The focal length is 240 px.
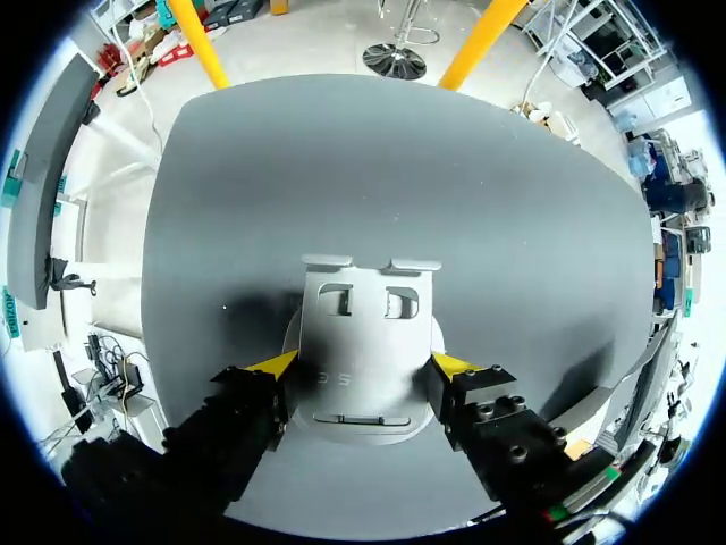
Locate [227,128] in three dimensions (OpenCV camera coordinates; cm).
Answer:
(-14.1, -14.1, 18.6)

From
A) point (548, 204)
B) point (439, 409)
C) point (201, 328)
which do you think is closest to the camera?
point (439, 409)

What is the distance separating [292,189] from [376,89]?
5.69 inches

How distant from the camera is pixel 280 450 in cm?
18.6

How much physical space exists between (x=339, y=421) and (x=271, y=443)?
34mm

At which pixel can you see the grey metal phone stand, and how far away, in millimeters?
[369, 342], 94 millimeters

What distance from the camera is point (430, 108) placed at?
213 millimetres

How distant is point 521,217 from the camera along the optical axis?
0.22 meters

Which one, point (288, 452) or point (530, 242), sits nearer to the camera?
point (288, 452)

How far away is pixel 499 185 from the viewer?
0.22 meters

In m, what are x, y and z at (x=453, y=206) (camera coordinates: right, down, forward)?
(0.084, -0.058, 0.213)

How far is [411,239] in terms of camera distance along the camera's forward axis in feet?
0.68

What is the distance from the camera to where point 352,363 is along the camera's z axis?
0.303 feet

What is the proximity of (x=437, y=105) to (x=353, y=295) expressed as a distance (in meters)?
0.24

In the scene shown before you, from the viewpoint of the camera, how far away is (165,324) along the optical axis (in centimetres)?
17.4

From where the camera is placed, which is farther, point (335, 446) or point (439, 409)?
point (335, 446)

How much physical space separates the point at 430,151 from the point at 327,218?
0.12 m

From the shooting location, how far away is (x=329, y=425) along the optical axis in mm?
88
